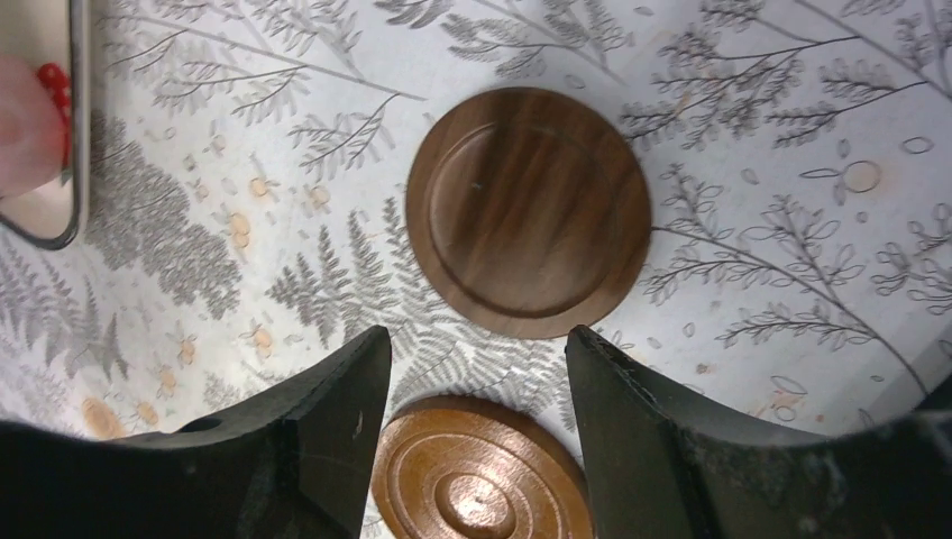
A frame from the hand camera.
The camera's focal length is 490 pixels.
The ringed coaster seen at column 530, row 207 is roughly 0.09 meters across.
